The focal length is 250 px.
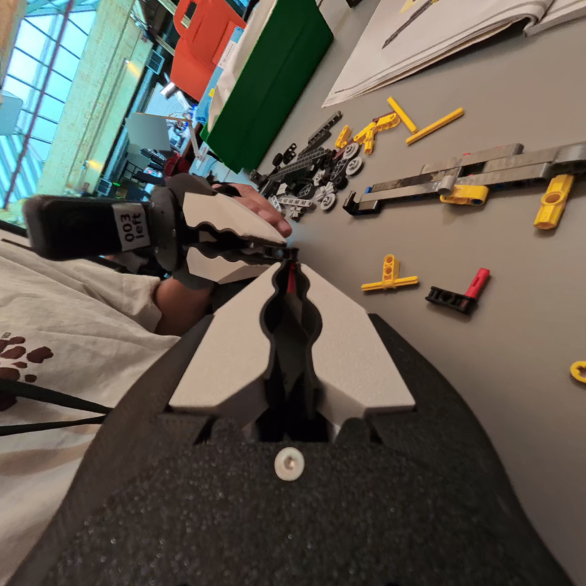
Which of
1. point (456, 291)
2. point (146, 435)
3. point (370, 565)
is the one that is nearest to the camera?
point (370, 565)

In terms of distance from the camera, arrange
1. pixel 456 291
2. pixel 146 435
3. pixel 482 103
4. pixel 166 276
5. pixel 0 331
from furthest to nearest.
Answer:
1. pixel 166 276
2. pixel 0 331
3. pixel 482 103
4. pixel 456 291
5. pixel 146 435

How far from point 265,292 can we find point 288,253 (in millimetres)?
51

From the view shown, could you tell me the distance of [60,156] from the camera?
489.8 centimetres

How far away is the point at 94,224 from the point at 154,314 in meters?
0.23

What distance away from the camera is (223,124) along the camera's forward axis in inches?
16.83

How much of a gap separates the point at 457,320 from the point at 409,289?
0.03m

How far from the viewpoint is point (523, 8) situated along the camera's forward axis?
5.79 inches

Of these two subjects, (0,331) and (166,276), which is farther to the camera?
(166,276)

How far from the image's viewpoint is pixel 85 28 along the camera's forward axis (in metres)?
4.48

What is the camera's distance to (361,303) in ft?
0.59

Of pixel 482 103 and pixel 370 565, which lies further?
pixel 482 103

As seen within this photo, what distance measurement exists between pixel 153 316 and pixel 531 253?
0.43m

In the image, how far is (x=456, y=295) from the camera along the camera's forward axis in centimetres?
12.7

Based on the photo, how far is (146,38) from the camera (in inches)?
191.39

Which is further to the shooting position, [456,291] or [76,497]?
[456,291]

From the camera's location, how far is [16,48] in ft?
13.54

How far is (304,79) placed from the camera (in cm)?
44.4

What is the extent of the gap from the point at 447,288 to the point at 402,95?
20.3cm

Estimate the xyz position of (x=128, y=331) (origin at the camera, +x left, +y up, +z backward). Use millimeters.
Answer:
(195, -45, -297)

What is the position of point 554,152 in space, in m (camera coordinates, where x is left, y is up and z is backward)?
(-0.123, 0.066, -0.116)

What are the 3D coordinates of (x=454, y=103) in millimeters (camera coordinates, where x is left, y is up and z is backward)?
(-118, 139, -181)

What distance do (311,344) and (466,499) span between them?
0.05 m
